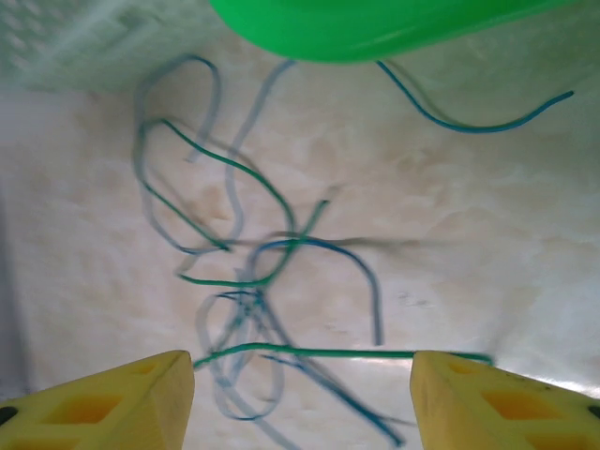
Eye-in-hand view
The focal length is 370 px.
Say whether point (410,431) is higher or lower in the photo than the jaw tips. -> In the photo, point (410,431) appears lower than the jaw tips.
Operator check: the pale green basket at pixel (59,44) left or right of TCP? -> The answer is left.
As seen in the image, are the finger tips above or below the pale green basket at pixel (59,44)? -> In the image, the finger tips are below the pale green basket at pixel (59,44).
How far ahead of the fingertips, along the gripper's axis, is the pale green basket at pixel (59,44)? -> 157 millimeters along the approach axis.
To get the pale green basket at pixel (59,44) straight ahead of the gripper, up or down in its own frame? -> Move the gripper up.
